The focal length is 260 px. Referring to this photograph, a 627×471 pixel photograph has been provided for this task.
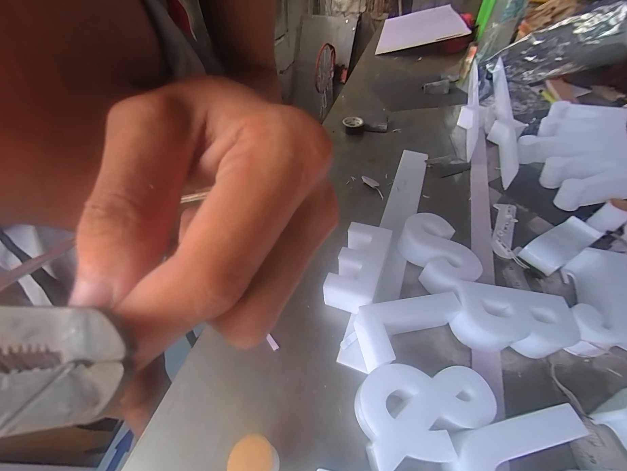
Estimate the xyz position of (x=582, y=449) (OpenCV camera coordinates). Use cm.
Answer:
(24.0, 19.0, 23.5)

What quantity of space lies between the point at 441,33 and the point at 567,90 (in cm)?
90.1

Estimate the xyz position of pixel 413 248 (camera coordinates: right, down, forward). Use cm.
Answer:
(13.1, 1.7, 34.4)

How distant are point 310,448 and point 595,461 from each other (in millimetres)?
248

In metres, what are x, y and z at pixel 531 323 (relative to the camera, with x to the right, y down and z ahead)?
(0.221, 0.089, 0.268)

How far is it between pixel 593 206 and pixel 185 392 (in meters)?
0.65

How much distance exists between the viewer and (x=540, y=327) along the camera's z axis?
266mm

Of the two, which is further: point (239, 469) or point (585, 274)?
point (585, 274)

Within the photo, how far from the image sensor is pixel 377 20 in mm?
2086

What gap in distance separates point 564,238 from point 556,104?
43.9cm

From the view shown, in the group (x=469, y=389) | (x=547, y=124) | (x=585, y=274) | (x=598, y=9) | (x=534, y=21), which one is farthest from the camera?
(x=534, y=21)

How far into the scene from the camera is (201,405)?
25.4 centimetres

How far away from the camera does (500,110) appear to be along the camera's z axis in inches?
25.18

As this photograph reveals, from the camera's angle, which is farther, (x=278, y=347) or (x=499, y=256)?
(x=499, y=256)

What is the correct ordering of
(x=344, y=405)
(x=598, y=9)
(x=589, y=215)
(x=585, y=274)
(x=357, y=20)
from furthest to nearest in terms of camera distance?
(x=357, y=20) → (x=598, y=9) → (x=589, y=215) → (x=585, y=274) → (x=344, y=405)

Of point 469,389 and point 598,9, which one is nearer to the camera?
point 469,389

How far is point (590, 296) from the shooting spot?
1.102 ft

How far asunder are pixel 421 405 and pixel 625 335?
0.23 meters

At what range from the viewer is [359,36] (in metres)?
2.14

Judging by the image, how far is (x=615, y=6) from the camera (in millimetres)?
664

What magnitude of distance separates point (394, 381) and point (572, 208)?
17.69 inches

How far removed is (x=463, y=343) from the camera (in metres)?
0.29

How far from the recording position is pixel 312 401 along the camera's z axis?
0.26m
